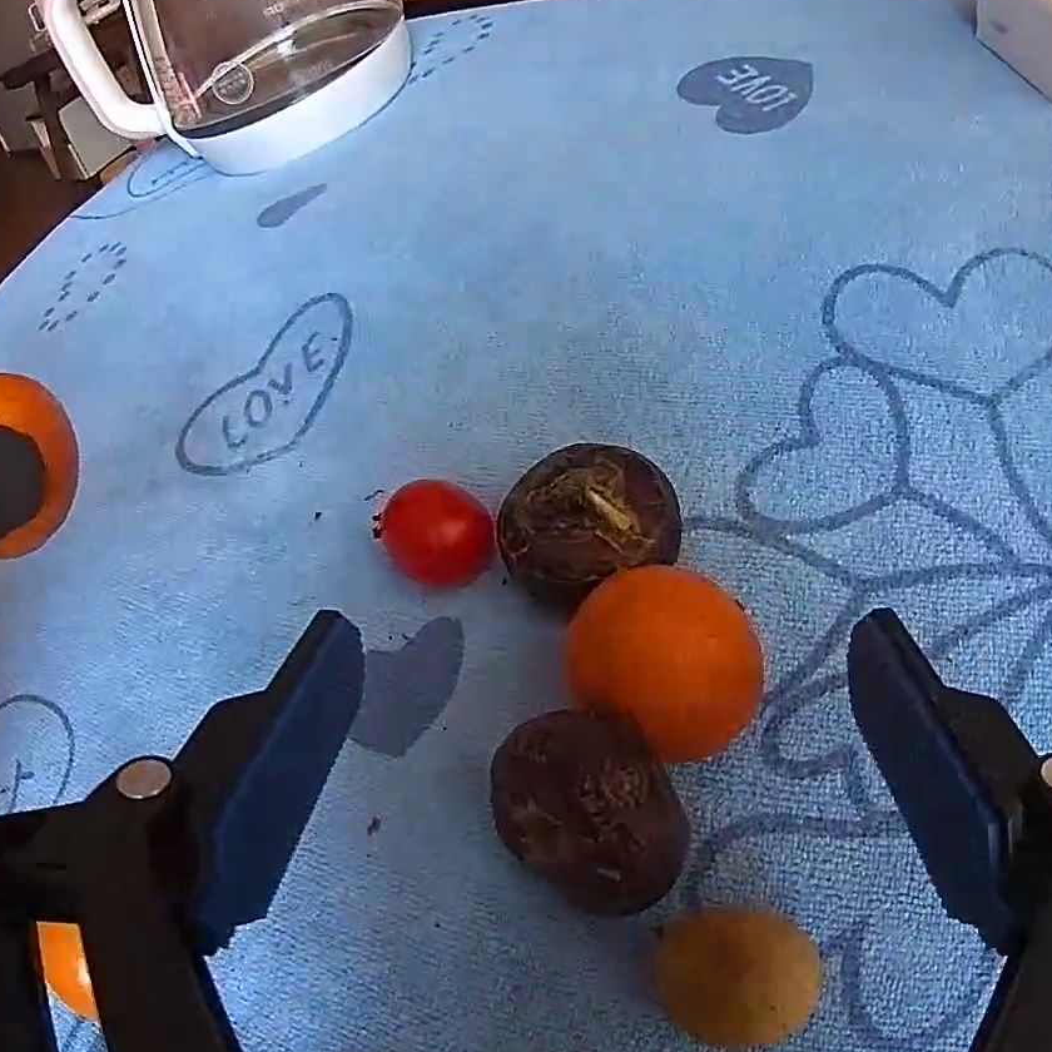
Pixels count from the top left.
1. Which direction, as seen by the camera, would carry the orange fruit at <659, 649> toward the tomato at <436, 530> rather than away from it: left or right? Answer in JSON.
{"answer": "left"}
2. If the orange fruit at <659, 649> were nudged slightly to the right in the image, would the gap between it and the tomato at <436, 530> in the photo shrink? Answer in JSON.
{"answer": "no"}
